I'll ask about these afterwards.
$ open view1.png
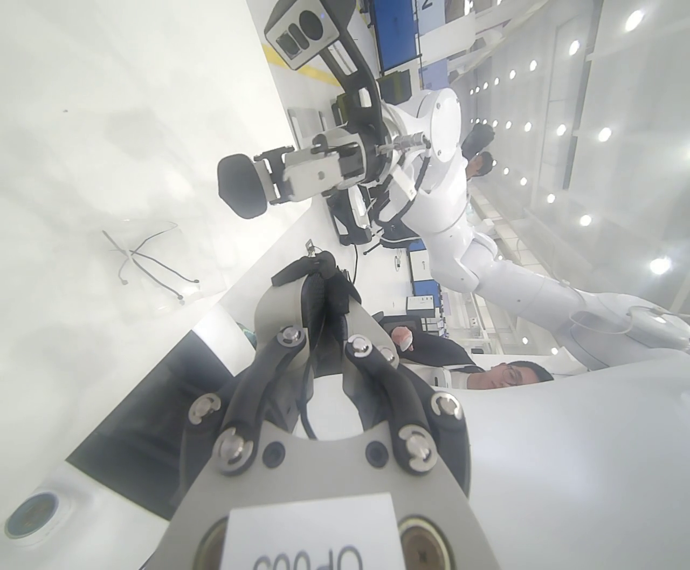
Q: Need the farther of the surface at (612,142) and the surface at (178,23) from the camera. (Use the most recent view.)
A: the surface at (612,142)
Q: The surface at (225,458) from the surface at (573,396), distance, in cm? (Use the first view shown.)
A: 41.2 centimeters
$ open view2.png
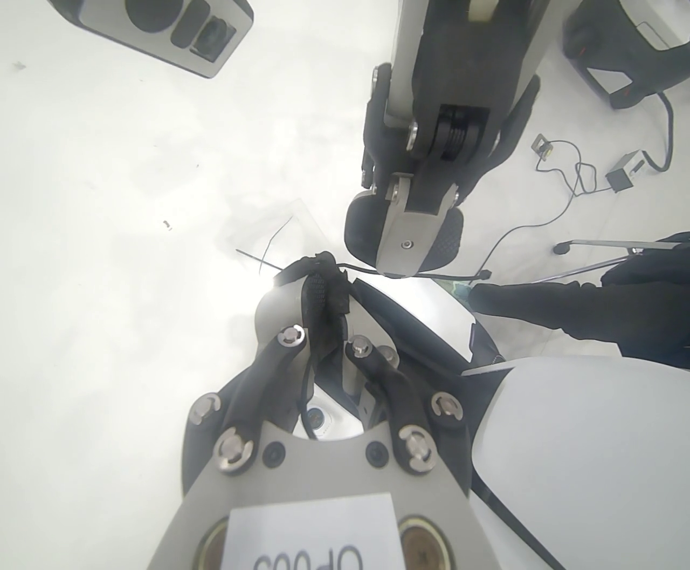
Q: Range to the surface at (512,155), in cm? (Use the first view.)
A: 537.1 centimeters
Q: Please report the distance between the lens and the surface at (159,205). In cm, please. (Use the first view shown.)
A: 27.9 centimeters
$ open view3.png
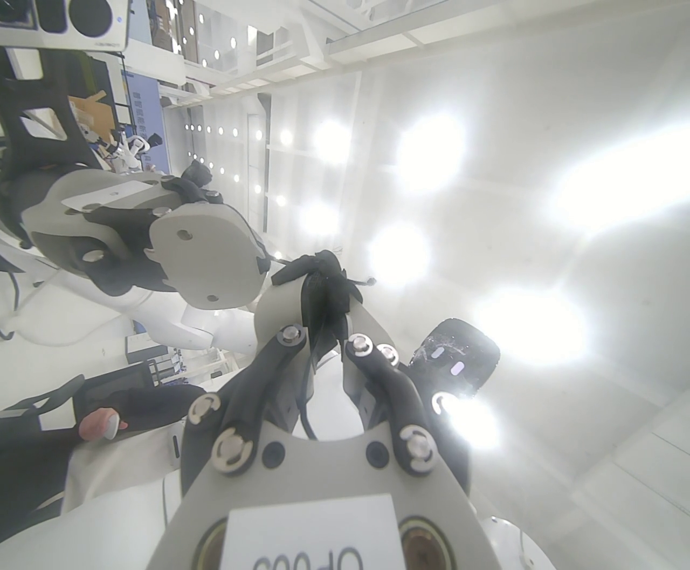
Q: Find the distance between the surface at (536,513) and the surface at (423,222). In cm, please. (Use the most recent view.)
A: 524.7 centimeters
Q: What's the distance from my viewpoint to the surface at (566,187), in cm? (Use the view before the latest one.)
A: 136.0 centimeters
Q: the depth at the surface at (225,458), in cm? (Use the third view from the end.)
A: 5.7 centimeters
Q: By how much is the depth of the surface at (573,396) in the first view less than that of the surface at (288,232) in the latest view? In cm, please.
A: 570.4 centimeters
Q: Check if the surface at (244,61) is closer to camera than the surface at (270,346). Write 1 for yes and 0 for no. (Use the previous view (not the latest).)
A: 0
